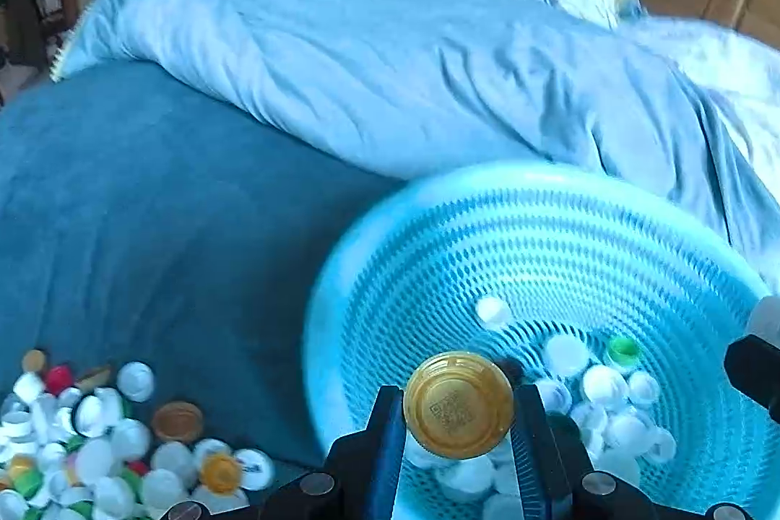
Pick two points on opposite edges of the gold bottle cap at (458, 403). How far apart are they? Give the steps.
True span ≈ 2.9 cm
Endpoints: (458, 351), (458, 460)
Span in the image = 460 - 351 = 109 px
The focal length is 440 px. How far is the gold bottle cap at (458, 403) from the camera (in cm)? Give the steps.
Depth = focal length · true span / span in the image = 440 · 2.9 / 109 = 11.7 cm
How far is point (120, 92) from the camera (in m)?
0.653
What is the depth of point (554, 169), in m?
0.375
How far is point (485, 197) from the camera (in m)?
0.369
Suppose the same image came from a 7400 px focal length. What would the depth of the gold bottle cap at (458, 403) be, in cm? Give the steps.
Depth = focal length · true span / span in the image = 7400 · 2.9 / 109 = 196.9 cm
